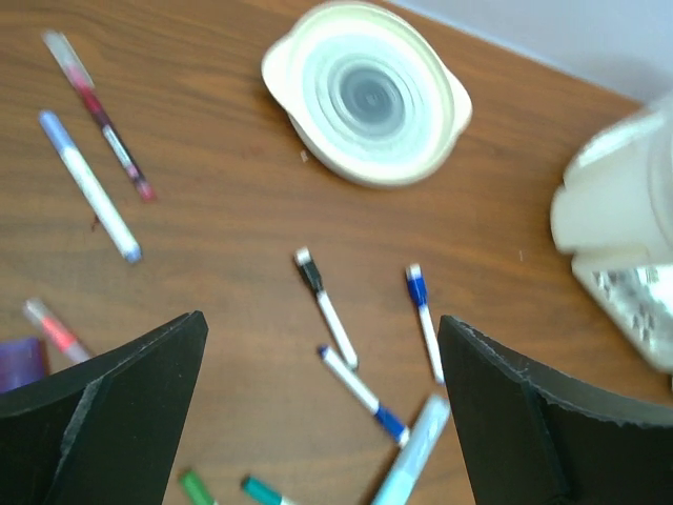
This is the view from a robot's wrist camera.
How close are the fingertips to the light-blue marker at (99, 200), distance-wise?
[a] 15.7 cm
[b] 23.6 cm
[c] 10.4 cm
[b] 23.6 cm
Operator check: the small blue-purple pen cap at (49, 121) left or right of TCP?
[a] right
[b] left
[b] left
teleop check: sideways distance from claw to the pink pen at (38, 315)?
[a] 19.5 cm to the left
[b] 19.5 cm to the right
[a] 19.5 cm to the left
